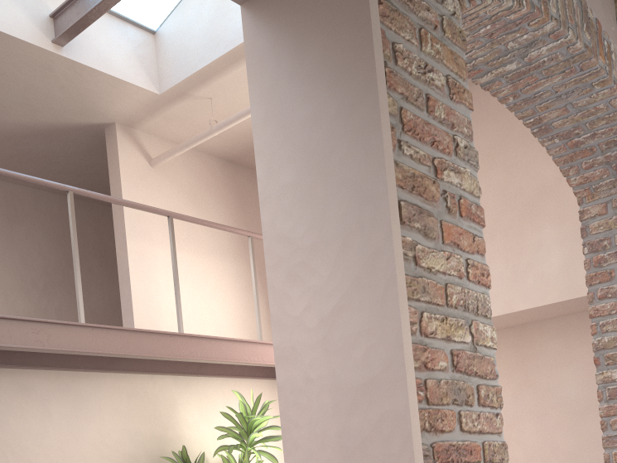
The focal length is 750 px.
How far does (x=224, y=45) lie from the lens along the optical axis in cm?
634

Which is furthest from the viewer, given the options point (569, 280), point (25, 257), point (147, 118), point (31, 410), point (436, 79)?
point (25, 257)

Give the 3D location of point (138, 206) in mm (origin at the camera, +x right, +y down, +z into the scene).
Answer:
(-1278, -166, 6028)

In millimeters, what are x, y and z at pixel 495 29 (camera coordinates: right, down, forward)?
(613, -631, 2718)

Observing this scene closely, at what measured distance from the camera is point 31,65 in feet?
20.5

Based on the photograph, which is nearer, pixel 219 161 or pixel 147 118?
pixel 147 118

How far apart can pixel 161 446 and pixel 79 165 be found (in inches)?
120

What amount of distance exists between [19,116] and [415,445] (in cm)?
616

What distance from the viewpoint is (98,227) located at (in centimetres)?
883

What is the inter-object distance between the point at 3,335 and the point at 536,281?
408cm

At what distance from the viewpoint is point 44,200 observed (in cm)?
841

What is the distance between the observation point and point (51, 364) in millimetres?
5813

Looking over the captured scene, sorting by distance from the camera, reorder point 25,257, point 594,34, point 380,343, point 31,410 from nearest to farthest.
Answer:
point 380,343 → point 594,34 → point 31,410 → point 25,257

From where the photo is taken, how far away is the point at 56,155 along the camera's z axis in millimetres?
7695

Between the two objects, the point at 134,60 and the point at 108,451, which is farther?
the point at 134,60

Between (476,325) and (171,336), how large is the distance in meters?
4.30

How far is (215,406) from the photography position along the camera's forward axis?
692 centimetres

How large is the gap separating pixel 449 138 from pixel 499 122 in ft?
16.5

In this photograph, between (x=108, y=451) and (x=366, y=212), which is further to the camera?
(x=108, y=451)

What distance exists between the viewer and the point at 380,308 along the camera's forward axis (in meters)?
1.67

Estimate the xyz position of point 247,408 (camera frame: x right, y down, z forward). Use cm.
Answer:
(-54, 149, 640)

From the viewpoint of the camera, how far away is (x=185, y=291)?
720 centimetres

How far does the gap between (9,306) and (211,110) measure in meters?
2.82
